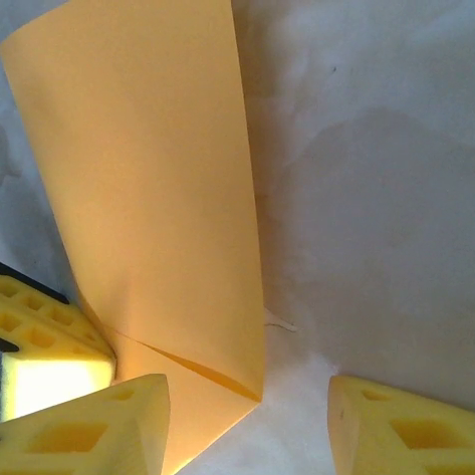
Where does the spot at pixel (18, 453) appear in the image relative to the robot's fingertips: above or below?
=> below
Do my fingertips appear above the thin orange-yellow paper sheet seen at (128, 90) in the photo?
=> no
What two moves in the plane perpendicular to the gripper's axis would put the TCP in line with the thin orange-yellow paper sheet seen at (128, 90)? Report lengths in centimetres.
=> left: 3.2 centimeters; up: 6.4 centimeters
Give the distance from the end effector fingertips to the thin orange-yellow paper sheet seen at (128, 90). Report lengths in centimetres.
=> approx. 8.4 centimeters
